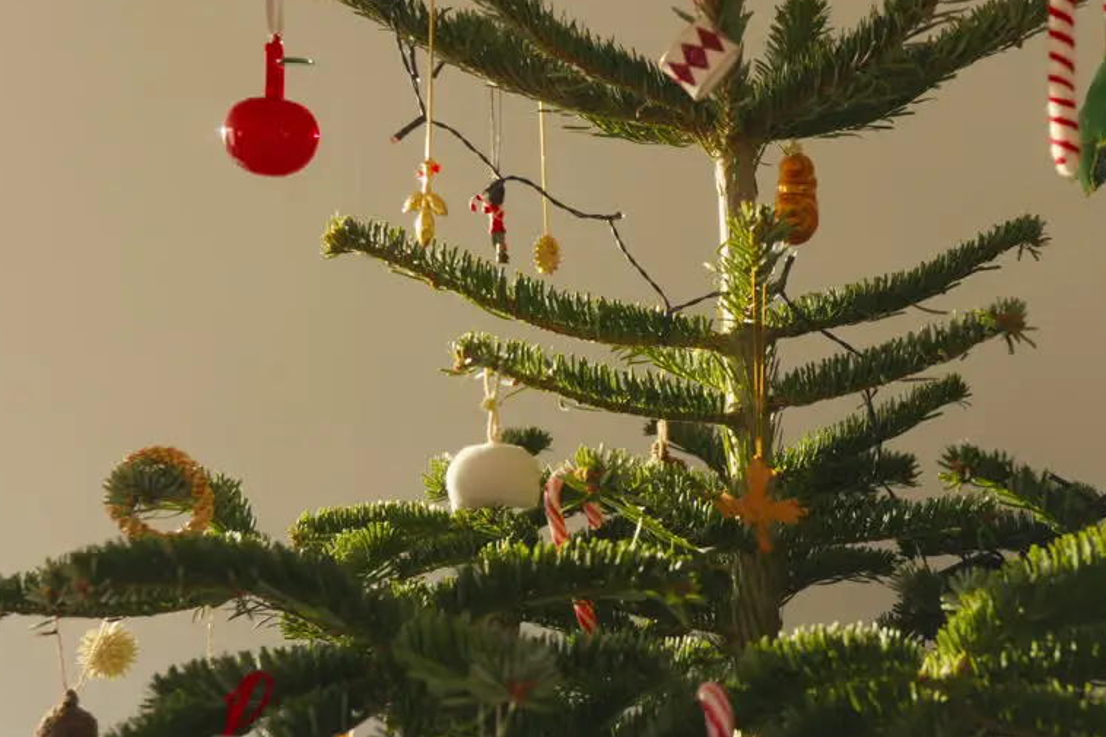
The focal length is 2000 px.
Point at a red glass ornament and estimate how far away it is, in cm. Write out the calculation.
Location: (272, 126)
Endpoints: (269, 175), (275, 35)
Size in pixels = sqrt((275 - 269)^2 + (175 - 35)^2) = 140 px
Physical size: about 9.6 cm
Distance from the camera = focal length * physical size / size in pixels = 2000 * 9.6 / 140 = 137.1 cm
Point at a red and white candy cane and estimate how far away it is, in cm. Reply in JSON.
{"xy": [1068, 47], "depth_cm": 120.8}
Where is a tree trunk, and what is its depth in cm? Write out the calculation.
Location: (740, 445)
Endpoints: (733, 142), (752, 639)
Size in pixels = sqrt((752 - 733)^2 + (639 - 142)^2) = 497 px
Physical size: about 30.5 cm
Distance from the camera = focal length * physical size / size in pixels = 2000 * 30.5 / 497 = 122.7 cm
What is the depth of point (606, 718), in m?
0.98
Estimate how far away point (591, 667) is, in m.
1.01
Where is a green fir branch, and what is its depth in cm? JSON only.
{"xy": [467, 41], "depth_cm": 121.1}
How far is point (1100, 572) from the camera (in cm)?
94.4
